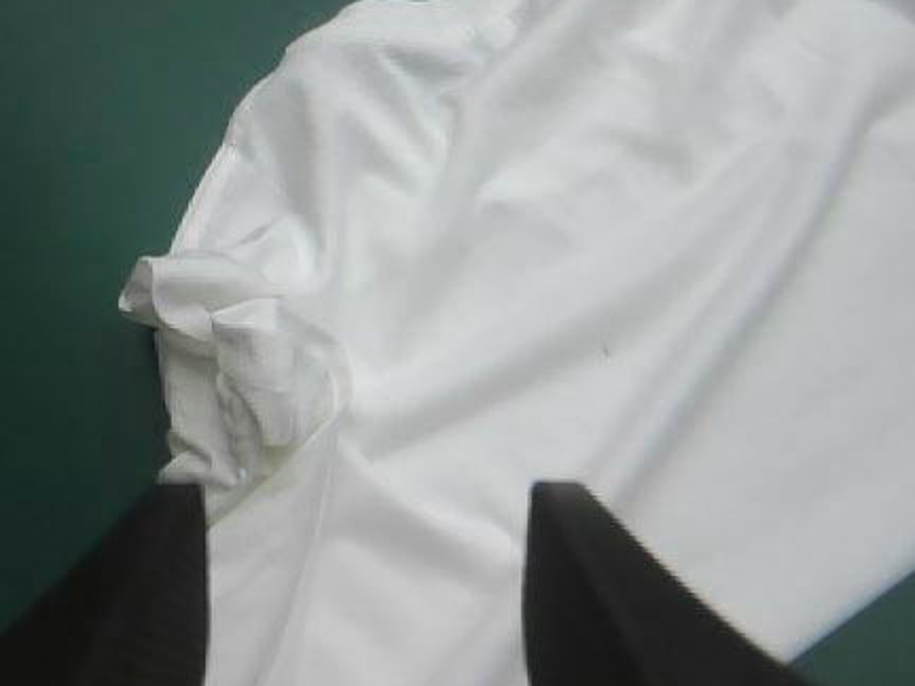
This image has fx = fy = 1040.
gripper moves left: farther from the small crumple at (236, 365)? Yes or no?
no
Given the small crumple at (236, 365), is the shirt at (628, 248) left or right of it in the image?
right
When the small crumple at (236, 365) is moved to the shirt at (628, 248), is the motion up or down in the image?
up
